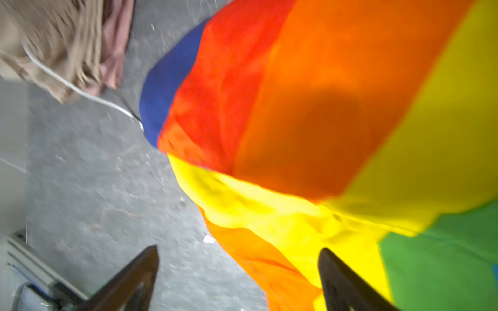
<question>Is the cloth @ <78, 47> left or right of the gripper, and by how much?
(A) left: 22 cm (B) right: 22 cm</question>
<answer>(A) left: 22 cm</answer>
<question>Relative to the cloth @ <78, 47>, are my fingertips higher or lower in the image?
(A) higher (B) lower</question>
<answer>(B) lower</answer>
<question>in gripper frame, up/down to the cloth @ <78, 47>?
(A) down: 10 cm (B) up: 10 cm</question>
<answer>(B) up: 10 cm</answer>
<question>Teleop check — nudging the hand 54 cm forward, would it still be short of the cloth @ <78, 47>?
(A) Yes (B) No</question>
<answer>(B) No</answer>
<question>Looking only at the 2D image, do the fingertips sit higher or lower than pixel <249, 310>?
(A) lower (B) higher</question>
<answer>(B) higher</answer>
